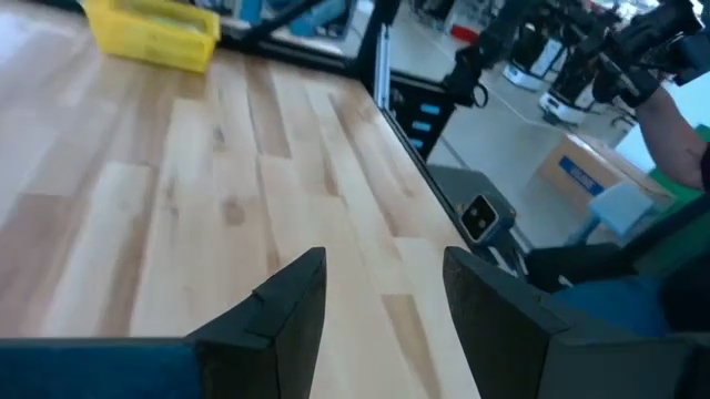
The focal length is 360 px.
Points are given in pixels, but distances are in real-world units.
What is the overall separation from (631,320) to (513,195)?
2171mm

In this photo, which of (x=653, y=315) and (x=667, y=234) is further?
(x=667, y=234)

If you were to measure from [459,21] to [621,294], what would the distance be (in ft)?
13.576

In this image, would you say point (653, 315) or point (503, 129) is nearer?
point (653, 315)

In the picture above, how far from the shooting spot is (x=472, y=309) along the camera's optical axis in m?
0.086

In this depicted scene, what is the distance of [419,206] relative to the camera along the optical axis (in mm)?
436

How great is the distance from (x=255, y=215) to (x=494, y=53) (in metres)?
0.607

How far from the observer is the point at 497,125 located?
12.870 ft

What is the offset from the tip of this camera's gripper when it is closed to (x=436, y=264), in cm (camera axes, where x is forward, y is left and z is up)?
(25.7, -7.0, -4.4)

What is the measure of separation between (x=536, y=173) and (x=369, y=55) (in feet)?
9.969

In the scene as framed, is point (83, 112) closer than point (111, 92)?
Yes

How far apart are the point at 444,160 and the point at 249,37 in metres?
2.371

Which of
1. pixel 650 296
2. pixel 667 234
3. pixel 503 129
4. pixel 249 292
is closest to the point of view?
pixel 249 292

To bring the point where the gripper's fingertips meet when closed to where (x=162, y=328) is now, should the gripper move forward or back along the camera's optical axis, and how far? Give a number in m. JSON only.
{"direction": "forward", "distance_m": 0.117}

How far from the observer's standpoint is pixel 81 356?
35 millimetres

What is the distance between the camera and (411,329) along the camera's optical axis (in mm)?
292

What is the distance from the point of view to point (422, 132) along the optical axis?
0.841m

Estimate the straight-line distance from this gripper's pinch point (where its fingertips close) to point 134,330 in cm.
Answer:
19.4

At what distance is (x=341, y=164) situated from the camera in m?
0.450

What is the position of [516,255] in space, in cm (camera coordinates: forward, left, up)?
(37.1, -16.4, -5.5)

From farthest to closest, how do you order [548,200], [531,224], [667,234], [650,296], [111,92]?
[548,200]
[531,224]
[667,234]
[650,296]
[111,92]

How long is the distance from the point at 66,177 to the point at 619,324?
894 mm

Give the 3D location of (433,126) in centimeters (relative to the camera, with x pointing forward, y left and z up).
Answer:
(84.1, -17.7, 17.8)

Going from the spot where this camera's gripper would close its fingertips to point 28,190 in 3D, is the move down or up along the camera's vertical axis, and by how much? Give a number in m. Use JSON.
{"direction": "up", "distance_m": 0.029}

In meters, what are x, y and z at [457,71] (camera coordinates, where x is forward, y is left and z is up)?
(0.779, -0.218, 0.286)

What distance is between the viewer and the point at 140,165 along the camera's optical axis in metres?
0.330

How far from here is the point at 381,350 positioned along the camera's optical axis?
0.268 metres
